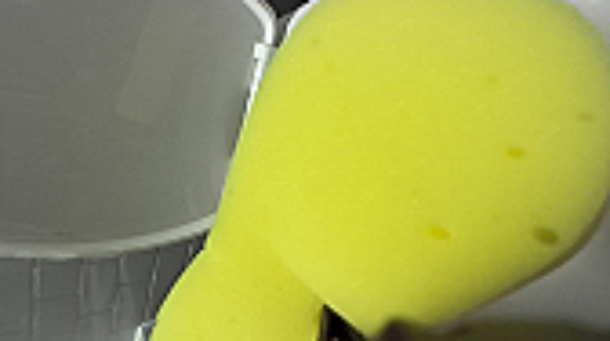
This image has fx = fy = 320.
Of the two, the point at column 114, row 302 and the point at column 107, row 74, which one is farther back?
the point at column 114, row 302

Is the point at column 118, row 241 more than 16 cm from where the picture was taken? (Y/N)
Y

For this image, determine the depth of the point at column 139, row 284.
about 79.4 cm

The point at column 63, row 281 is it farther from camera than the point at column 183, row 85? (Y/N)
Y

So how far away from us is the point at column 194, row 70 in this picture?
about 43.5 cm

